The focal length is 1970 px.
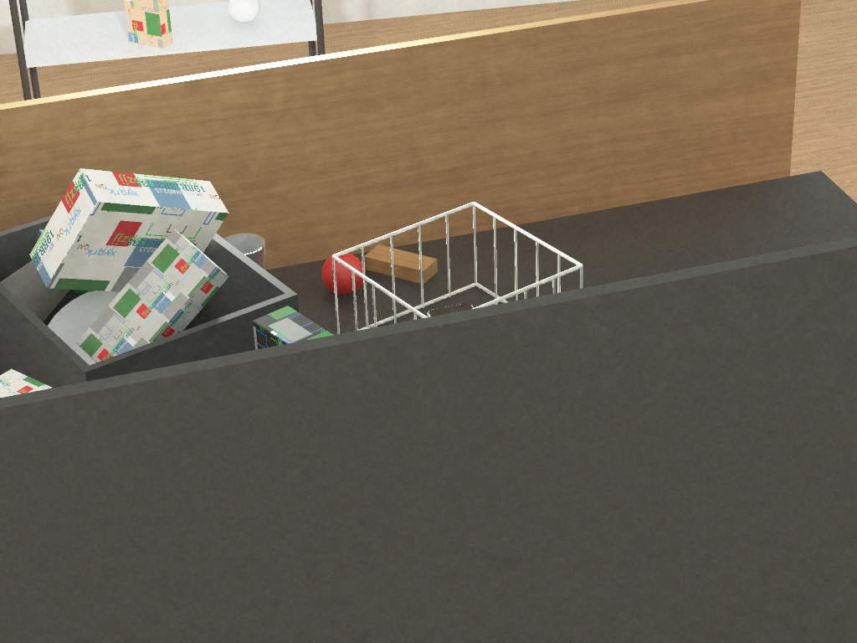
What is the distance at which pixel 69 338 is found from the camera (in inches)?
104.03

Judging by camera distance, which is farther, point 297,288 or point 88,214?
point 297,288

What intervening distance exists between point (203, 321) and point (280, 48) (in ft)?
9.75

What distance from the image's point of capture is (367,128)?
309.9 cm

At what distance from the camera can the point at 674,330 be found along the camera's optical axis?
7.062ft

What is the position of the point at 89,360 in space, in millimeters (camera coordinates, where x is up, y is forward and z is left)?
(-52, 2616, 451)

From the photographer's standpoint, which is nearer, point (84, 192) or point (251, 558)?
point (251, 558)

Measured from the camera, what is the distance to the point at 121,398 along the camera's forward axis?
78.27 inches

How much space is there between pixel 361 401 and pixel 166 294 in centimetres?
47.0

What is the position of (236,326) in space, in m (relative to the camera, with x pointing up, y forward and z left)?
(-0.006, 2.472, 0.241)

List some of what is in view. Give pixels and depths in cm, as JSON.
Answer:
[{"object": "box", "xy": [120, 227], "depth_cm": 252.0}]

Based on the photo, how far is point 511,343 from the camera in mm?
2097

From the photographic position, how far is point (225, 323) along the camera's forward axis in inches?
96.87

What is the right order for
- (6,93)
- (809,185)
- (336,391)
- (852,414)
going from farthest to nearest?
(6,93) → (809,185) → (852,414) → (336,391)

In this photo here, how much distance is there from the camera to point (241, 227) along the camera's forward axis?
3118 millimetres

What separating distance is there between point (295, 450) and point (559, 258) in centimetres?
77.2

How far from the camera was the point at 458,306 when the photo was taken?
2.89 meters

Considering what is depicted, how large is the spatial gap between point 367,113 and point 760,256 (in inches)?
41.98
